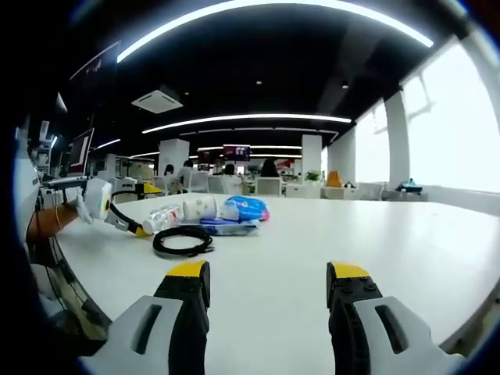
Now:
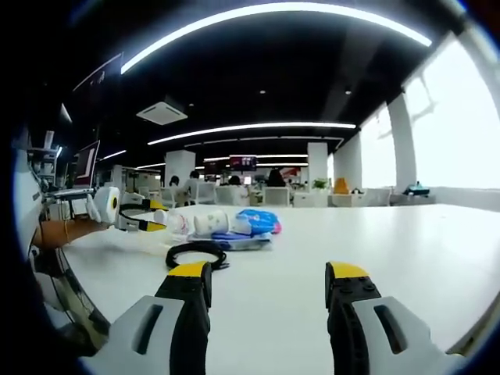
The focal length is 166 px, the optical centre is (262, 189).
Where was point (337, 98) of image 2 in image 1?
[334, 92]
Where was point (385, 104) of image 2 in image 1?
[382, 100]
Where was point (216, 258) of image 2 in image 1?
[202, 241]
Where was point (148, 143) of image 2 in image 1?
[143, 131]
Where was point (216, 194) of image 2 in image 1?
[209, 182]
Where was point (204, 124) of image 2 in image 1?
[199, 113]
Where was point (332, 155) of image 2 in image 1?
[326, 149]
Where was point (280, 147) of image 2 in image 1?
[274, 138]
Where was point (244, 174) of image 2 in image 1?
[237, 164]
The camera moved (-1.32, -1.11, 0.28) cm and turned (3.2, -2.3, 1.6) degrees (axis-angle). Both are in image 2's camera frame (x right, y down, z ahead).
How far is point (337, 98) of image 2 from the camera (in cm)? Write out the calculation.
Same point in image 1: (334, 92)
Lens distortion: too large to triangulate
Estimated depth ≈ 329.4 cm
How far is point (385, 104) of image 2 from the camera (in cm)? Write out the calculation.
Same point in image 1: (382, 100)
Lens distortion: too large to triangulate
Estimated depth ≈ 294.8 cm
